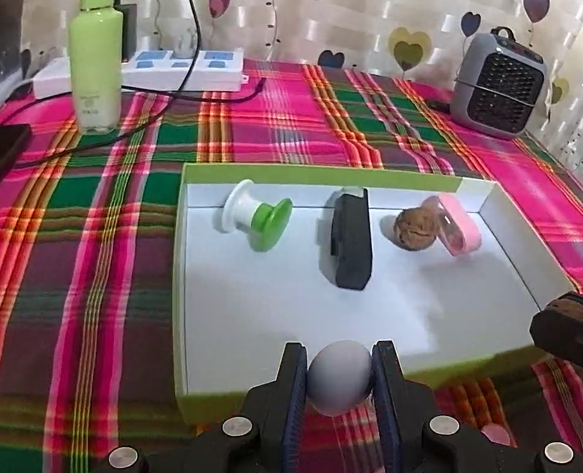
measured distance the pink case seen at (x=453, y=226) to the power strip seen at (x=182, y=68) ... 0.313 m.
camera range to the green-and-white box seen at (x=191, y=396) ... 0.123 m.
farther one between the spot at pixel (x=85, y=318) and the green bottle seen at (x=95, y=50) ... The green bottle seen at (x=95, y=50).
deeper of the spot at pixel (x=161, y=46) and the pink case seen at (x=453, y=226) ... The spot at pixel (x=161, y=46).
